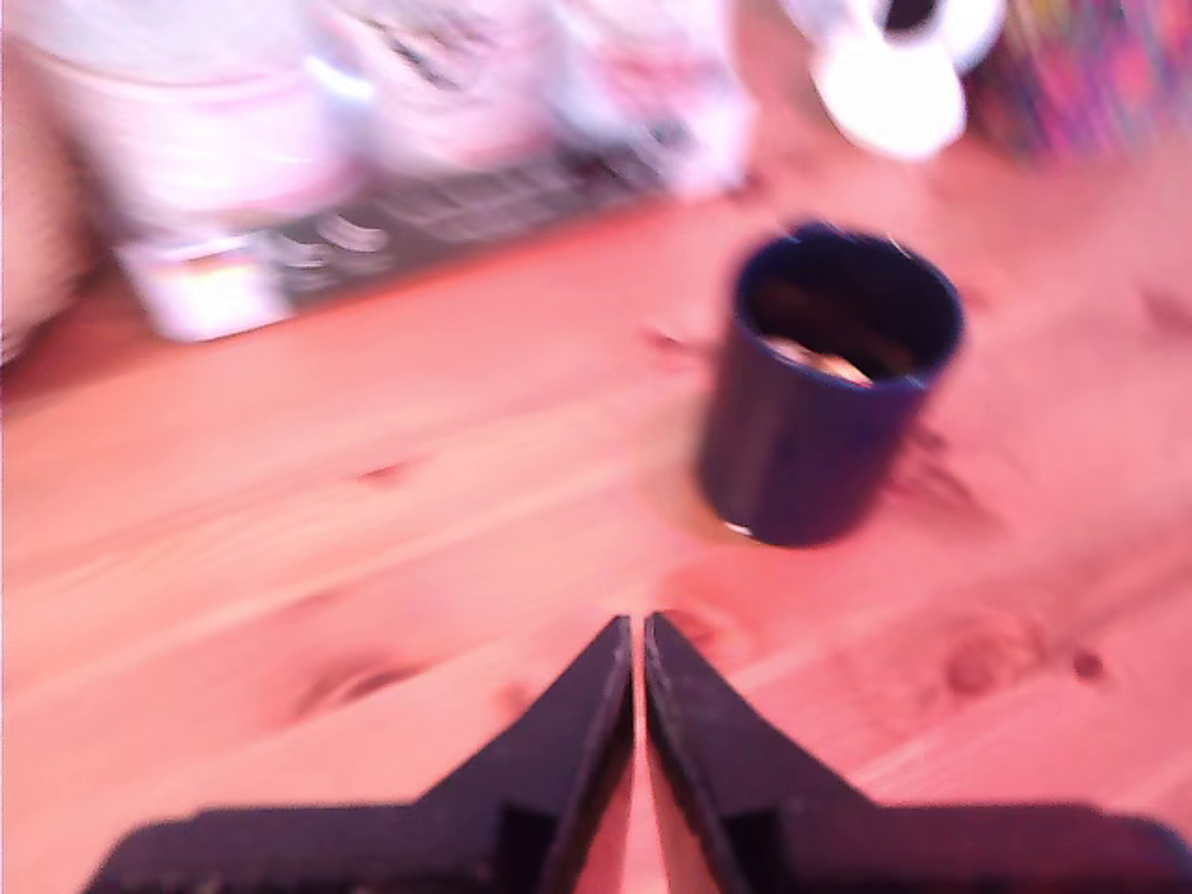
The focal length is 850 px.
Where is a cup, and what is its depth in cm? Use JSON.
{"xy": [801, 442], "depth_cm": 29.2}
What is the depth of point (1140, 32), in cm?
45.9
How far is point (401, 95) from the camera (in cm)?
35.8
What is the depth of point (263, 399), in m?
0.368
